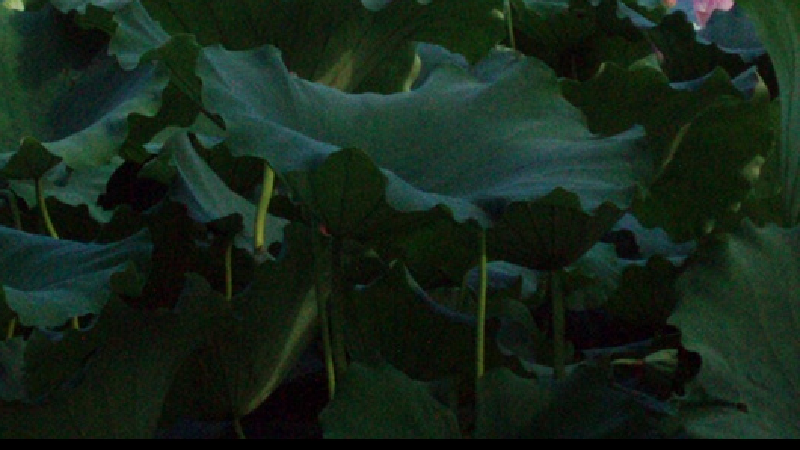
The large green lotus leaf at (426, 138) closer than 1.5m to the lens? No
If you measured from the camera, would the spot at pixel (782, 138) or the spot at pixel (399, 17) be closer? spot at pixel (782, 138)
What's the camera depth reading for the spot at pixel (693, 216) in meters? Just the number. 3.11
What's the depth of the spot at pixel (373, 23) in this frame in meters? Just the number. 3.47
Work out how far the spot at pixel (399, 17) is from the large green lotus leaf at (426, 138). Give it in meters. Just the number. 0.54
Can you measure the spot at pixel (693, 216) to the spot at pixel (373, 23) in meters? Just the number. 0.64
